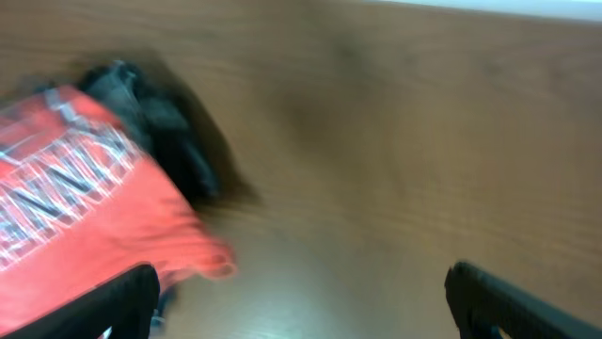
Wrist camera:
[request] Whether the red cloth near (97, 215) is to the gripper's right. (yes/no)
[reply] no
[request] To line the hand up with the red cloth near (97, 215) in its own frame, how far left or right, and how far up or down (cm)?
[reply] left by 16.0 cm and down by 6.4 cm
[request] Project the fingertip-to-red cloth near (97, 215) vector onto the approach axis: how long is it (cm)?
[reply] roughly 12.6 cm
